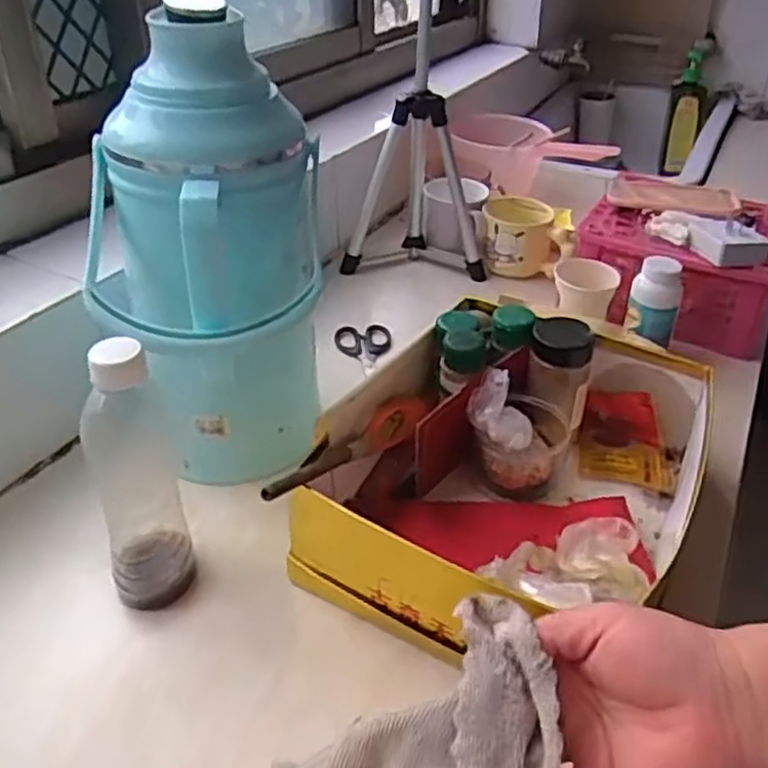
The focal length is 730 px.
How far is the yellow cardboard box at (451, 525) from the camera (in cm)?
58.9
